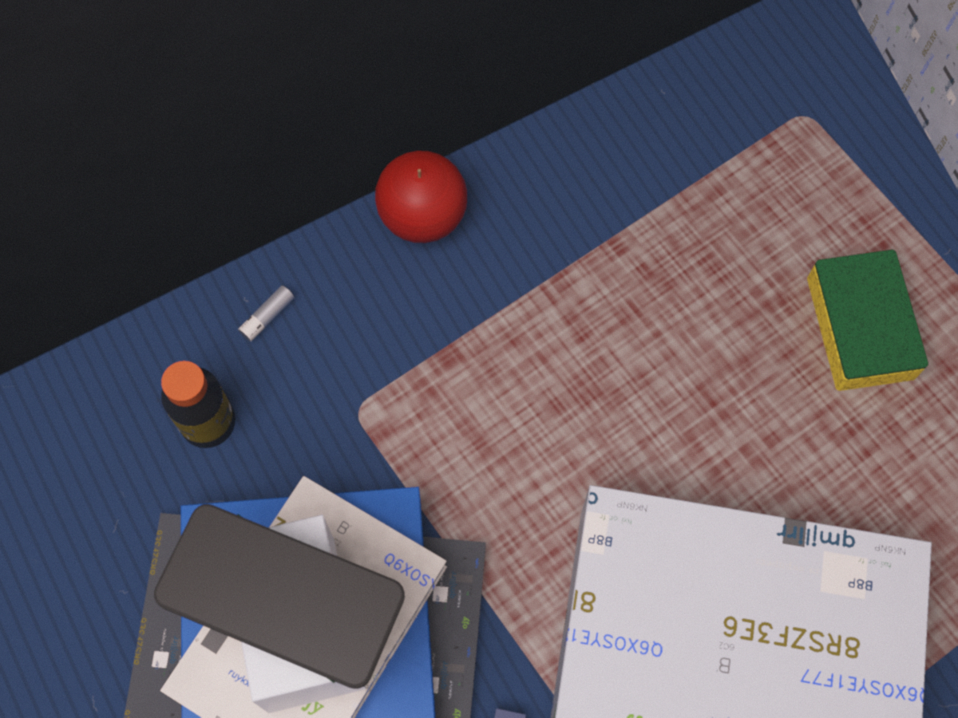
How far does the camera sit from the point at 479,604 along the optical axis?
38.32 inches

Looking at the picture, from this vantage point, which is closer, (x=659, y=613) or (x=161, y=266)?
(x=659, y=613)

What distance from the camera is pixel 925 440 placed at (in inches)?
40.60

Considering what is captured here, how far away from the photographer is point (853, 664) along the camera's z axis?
889 millimetres

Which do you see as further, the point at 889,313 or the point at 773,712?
the point at 889,313

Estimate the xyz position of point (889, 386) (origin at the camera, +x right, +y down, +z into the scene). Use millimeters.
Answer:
(324, 22, 1047)

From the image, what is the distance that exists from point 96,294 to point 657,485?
663 millimetres

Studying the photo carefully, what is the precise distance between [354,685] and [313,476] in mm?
267

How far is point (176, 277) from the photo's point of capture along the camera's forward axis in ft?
4.69

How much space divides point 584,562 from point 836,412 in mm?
262

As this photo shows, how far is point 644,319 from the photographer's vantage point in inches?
41.98

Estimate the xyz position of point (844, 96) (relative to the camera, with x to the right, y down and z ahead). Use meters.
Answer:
(0.314, -0.226, 1.141)

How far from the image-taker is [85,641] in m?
0.97

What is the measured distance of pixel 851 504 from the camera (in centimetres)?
101.3

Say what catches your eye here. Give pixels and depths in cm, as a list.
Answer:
- bottle (197, 404): 95.7 cm
- phone (280, 595): 79.7 cm

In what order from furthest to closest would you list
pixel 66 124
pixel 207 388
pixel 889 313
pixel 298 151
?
pixel 298 151 > pixel 66 124 > pixel 889 313 > pixel 207 388

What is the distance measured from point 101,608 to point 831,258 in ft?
2.04

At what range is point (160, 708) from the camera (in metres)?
0.95
